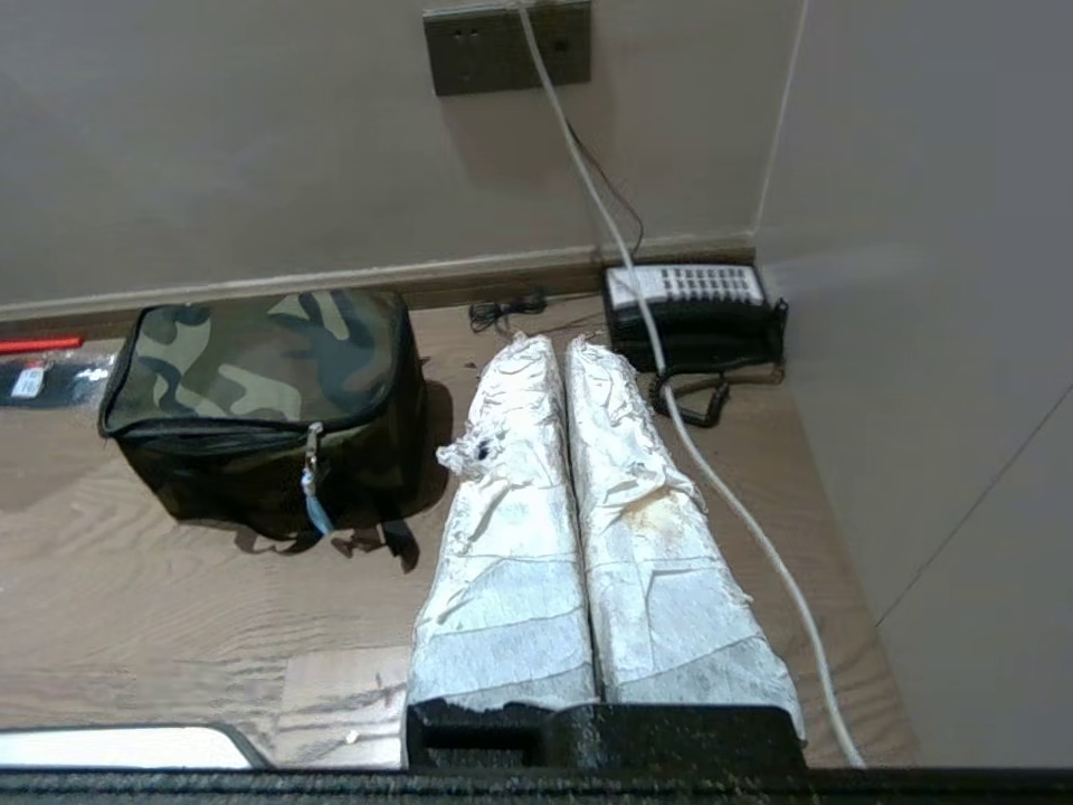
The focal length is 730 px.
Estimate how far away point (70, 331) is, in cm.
105.2
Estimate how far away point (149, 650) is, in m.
0.768
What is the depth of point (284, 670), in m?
0.739
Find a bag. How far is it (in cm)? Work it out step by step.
Location: (259, 359)
Edge pixels: (102, 437), (426, 406)
Size in pixels = sqrt((426 - 102)**2 + (437 - 406)**2) = 325 px
Actual size ~ 33.5 cm
Depth = focal length * actual size / size in pixels = 730 * 33.5 / 325 = 75.2 cm
